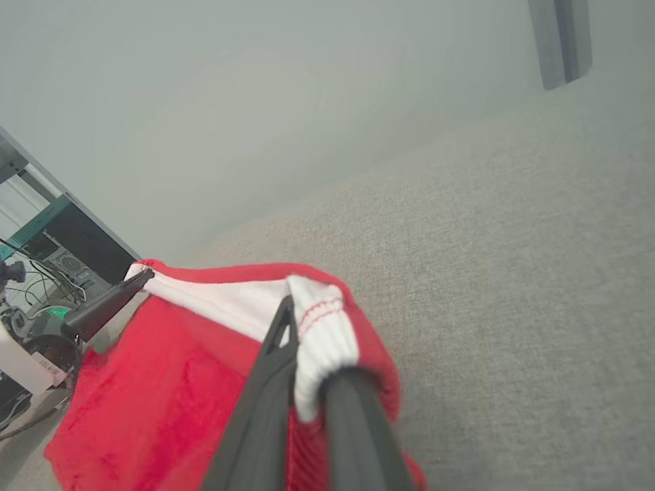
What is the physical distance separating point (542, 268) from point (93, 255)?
138.4cm

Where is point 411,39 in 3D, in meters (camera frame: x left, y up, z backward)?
(-0.122, 0.298, -0.489)

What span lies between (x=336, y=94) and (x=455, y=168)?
35.2 cm

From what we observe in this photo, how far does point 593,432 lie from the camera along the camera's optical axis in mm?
110

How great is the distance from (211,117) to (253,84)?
0.101m

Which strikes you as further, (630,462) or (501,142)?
(501,142)

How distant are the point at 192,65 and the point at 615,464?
0.646 m

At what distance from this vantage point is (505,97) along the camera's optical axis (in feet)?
1.724

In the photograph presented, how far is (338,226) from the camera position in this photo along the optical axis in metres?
0.276

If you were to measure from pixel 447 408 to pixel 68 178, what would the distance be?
2.821ft

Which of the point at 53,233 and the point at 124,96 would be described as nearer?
the point at 124,96

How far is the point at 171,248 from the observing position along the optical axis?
805 mm

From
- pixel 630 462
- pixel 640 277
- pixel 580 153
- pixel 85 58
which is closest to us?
pixel 630 462

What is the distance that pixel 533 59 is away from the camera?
19.28 inches

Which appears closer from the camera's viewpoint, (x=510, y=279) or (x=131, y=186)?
(x=510, y=279)

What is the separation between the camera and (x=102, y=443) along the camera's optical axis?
197mm

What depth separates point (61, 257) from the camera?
3.560ft

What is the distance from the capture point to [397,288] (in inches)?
7.58

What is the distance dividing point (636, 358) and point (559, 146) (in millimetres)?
150

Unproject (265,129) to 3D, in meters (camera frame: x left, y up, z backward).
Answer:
(0.112, 0.209, -0.597)

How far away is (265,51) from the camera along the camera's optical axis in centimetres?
51.7

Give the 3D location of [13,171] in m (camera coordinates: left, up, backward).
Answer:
(1.171, 0.278, -1.147)

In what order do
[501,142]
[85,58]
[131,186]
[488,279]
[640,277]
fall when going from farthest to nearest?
[131,186]
[85,58]
[501,142]
[488,279]
[640,277]
